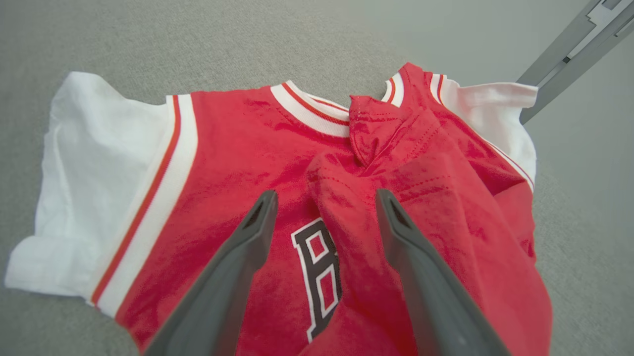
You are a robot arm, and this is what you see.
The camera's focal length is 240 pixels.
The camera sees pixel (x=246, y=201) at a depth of 0.140 m.
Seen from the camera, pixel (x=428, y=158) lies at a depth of 0.132 m.
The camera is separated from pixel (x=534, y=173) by 0.212 m.
